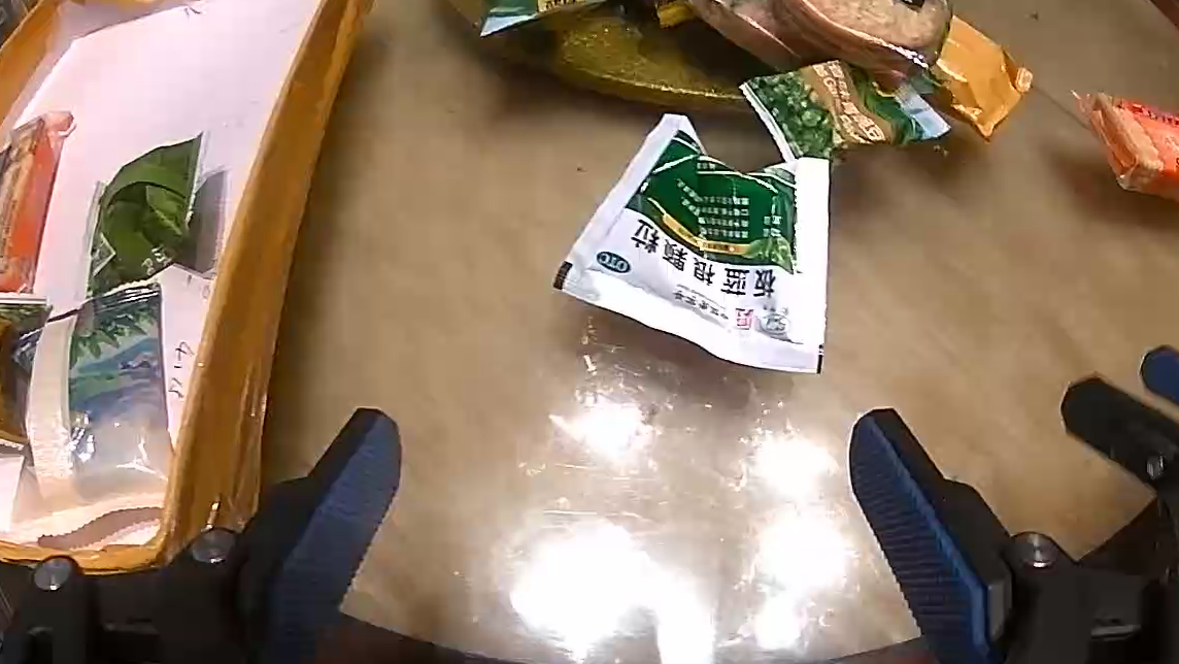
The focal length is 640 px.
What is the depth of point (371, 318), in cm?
21.2
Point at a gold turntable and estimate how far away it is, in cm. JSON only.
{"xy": [630, 74], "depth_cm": 26.8}
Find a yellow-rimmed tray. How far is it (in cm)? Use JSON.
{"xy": [322, 63], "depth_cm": 20.7}
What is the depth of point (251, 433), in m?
0.140
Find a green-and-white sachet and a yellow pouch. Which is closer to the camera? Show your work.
Green-and-white sachet: pixel (712, 250), depth: about 18.3 cm
Yellow pouch: pixel (980, 74), depth: about 24.1 cm
Comparison: 18.3 < 24.1
Closer: green-and-white sachet
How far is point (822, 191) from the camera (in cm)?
18.5
